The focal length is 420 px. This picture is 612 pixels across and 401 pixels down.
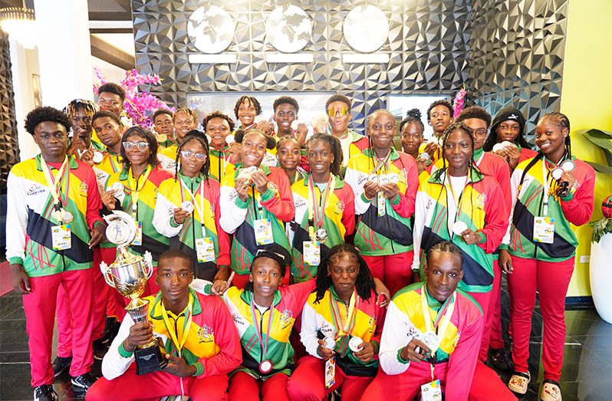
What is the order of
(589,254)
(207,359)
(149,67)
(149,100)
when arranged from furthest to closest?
(149,67) → (149,100) → (589,254) → (207,359)

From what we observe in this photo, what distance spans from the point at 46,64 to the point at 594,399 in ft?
21.2

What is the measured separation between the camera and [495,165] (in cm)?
317

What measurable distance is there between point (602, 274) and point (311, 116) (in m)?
5.26

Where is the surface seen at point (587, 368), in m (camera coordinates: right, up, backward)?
(2.33, -1.39, -3.45)

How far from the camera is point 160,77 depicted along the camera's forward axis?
7.59 metres

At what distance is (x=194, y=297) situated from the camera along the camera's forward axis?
103 inches

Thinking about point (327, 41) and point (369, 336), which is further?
point (327, 41)

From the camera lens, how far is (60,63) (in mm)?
5086

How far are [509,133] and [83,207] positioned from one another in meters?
3.57

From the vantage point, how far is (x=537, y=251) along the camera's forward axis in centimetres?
309

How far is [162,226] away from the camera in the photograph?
3098 mm

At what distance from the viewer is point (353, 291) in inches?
114

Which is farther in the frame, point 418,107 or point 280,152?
point 418,107

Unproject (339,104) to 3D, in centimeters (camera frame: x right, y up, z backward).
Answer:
(32, 91, -395)

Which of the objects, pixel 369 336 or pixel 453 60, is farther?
pixel 453 60

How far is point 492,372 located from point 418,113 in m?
3.25

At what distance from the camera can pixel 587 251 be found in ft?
15.5

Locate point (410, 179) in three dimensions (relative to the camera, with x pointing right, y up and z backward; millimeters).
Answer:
(831, 164, -3307)

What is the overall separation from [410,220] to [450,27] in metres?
5.79

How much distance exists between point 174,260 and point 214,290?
39 centimetres

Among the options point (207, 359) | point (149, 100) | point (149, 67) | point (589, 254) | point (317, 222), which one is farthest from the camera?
point (149, 67)

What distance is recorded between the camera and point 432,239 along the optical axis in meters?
2.95
